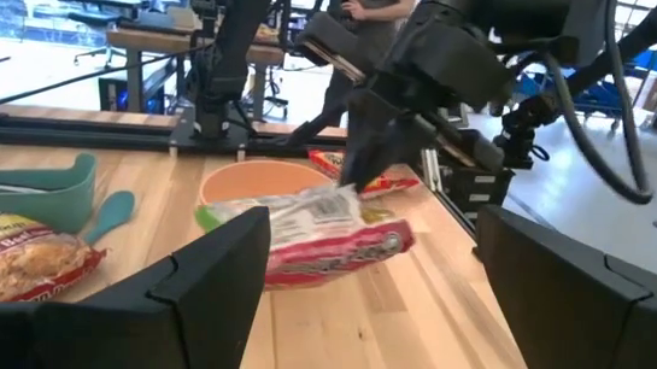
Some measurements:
Q1. Does the ray from the fingers go within 4.3 cm of the food packet near (335,235)?
A1. No.

Q2. Give me the depth of the food packet near (335,235).
A2. From the viewpoint of this photo, the food packet near (335,235) is 25.2 cm away.

